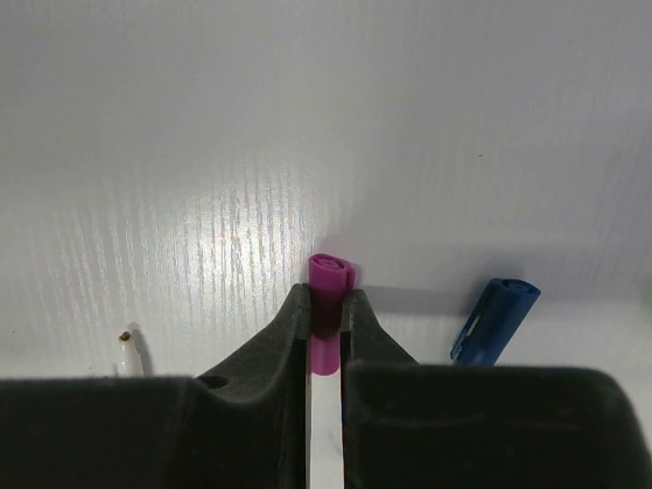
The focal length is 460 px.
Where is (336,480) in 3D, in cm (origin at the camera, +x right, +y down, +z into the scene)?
(0.4, 9.6, 18.6)

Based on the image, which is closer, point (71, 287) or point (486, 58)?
point (486, 58)

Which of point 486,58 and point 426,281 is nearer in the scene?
point 486,58

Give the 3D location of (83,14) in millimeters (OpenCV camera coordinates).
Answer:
(-64, -61, 124)

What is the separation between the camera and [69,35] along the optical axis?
12.7cm

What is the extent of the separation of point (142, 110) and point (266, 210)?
4.5cm

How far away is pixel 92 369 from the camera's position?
0.575 ft

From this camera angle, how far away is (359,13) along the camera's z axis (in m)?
0.115

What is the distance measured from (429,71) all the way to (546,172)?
0.044 meters

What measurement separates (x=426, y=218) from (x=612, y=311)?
68mm

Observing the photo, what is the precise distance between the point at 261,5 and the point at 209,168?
1.86 inches

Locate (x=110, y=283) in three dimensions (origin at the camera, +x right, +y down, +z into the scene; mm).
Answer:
(-72, 13, 158)

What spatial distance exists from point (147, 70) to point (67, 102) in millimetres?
27

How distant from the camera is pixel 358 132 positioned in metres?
0.128

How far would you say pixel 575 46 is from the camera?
112 millimetres

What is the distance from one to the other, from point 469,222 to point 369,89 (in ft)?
0.159

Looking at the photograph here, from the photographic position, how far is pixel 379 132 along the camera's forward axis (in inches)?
5.00

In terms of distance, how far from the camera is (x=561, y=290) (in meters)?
0.140

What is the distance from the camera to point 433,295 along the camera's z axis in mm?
146

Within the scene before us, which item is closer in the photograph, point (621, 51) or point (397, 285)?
point (621, 51)

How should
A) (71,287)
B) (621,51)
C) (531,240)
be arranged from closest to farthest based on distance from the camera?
1. (621,51)
2. (531,240)
3. (71,287)

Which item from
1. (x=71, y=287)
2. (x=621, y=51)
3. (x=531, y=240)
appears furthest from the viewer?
(x=71, y=287)

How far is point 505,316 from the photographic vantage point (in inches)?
5.45
